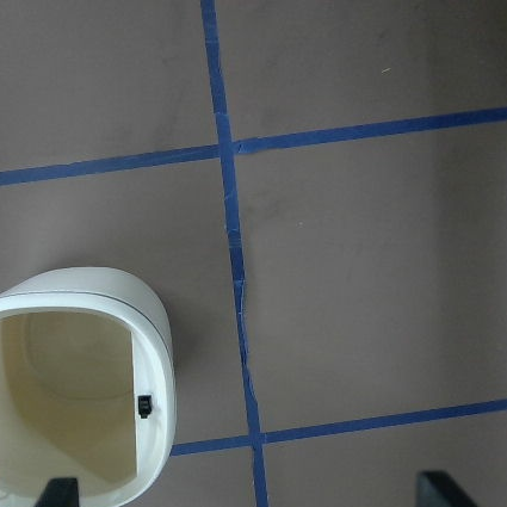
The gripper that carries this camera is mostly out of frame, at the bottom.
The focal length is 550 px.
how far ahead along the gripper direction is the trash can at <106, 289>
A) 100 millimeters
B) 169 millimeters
B)
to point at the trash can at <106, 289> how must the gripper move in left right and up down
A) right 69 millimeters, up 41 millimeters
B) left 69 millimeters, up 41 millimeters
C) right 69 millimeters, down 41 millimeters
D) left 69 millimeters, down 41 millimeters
B)
